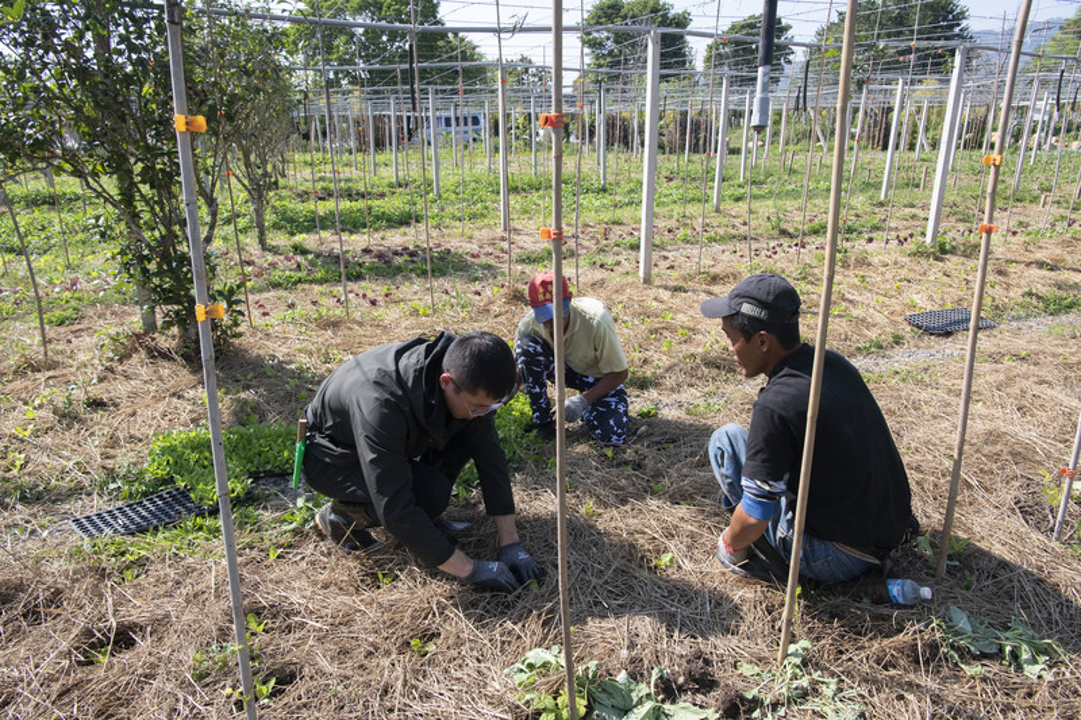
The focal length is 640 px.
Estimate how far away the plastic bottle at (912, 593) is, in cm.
233.4
